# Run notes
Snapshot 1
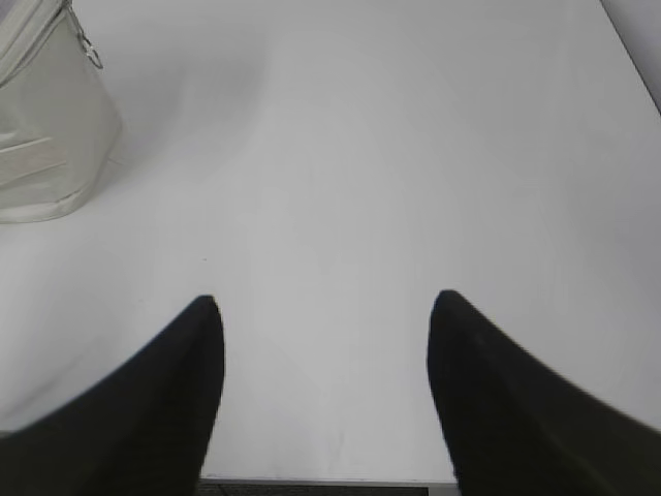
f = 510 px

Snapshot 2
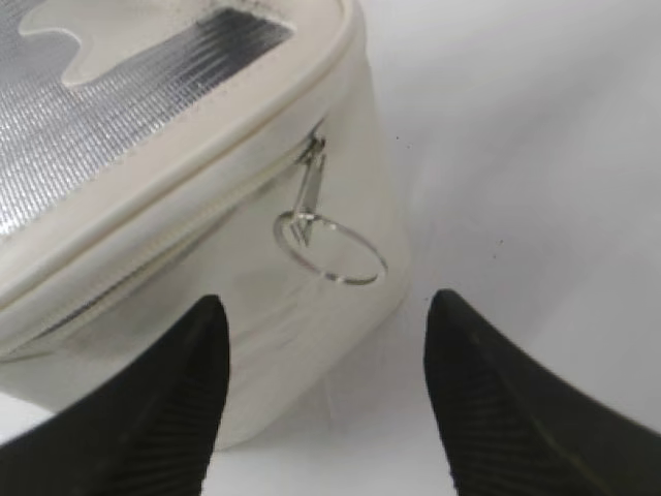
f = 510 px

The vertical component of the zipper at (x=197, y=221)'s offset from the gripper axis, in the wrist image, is 2.7 cm up.
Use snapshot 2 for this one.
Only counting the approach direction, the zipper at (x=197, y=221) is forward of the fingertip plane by 0.6 cm.
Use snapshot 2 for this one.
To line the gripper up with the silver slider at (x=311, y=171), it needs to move 0.4 cm left.
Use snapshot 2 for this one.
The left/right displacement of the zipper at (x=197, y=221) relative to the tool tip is 2.9 cm left.
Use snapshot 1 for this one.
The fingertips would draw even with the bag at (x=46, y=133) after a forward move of 25.8 cm.
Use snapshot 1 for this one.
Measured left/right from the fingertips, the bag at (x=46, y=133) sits 19.1 cm left.
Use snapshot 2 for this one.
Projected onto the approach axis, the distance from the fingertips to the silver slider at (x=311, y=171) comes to 3.2 cm.
